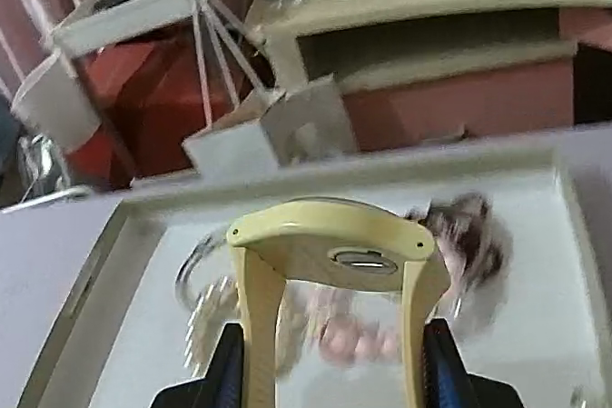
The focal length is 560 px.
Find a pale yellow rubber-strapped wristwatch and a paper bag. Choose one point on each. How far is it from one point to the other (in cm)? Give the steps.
Pale yellow rubber-strapped wristwatch: pixel (340, 243), depth ≈ 11.3 cm
Paper bag: pixel (274, 129), depth ≈ 63.6 cm
Offset in the image plane ≈ 11.3 cm
Depth offset = 63.6 - 11.3 = 52.3 cm
Total distance = √(offset in the image plane² + depth offset²) = √(11.3² + 52.3²) = 53.5 cm
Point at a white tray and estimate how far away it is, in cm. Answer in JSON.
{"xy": [118, 338], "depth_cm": 31.6}
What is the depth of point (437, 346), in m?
0.105
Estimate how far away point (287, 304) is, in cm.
30.4
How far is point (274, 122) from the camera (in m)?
0.637
